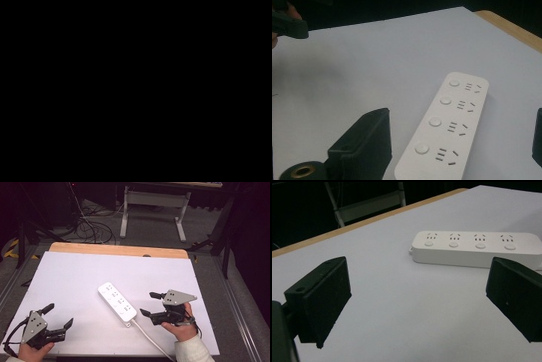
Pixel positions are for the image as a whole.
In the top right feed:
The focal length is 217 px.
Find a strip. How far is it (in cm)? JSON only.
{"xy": [443, 138], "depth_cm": 25.2}
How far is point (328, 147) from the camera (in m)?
0.27
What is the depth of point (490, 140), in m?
0.29
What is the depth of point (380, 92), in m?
0.35
